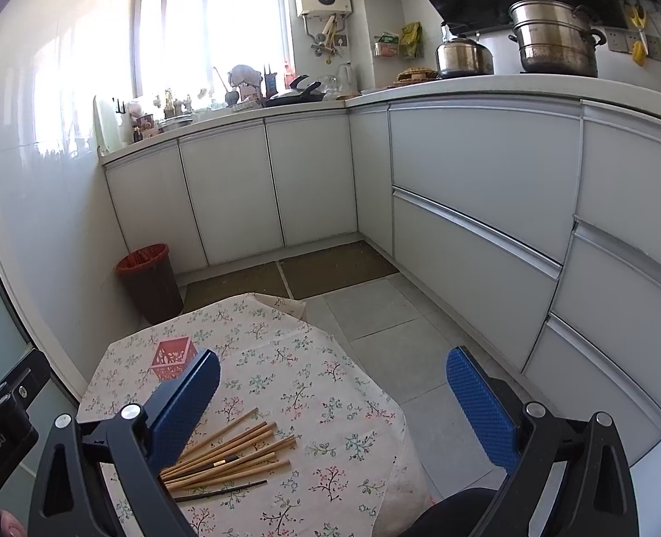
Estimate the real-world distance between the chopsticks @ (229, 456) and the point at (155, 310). 94.7 centimetres
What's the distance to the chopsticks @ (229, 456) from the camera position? 34.5 centimetres
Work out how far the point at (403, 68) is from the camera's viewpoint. 134.9 centimetres
